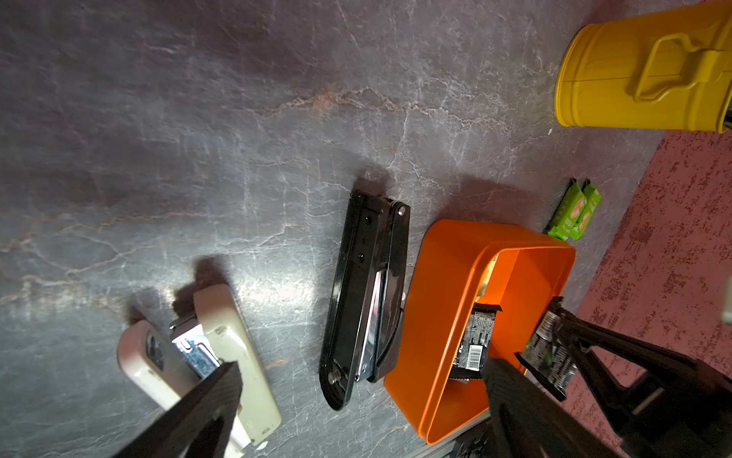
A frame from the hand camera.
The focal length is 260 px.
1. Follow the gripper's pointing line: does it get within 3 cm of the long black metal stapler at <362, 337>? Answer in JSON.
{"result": false}
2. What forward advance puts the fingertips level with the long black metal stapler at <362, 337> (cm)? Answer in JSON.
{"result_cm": 6.2}
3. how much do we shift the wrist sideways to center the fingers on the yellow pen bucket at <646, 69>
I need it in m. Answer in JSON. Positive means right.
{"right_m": 0.227}
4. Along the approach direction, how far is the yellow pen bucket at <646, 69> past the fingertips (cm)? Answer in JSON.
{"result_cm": 17.4}
